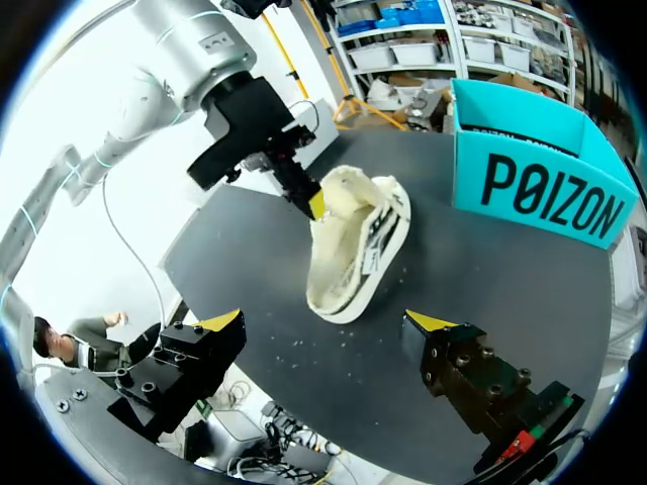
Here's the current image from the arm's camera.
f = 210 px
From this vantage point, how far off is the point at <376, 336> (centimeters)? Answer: 26.2
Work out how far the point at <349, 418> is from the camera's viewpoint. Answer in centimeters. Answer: 20.5
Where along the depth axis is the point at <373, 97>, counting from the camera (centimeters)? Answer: 212.2
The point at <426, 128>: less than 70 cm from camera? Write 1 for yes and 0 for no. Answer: 0
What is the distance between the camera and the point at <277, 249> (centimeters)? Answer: 42.9
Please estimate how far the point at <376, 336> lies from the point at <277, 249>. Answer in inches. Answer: 10.3
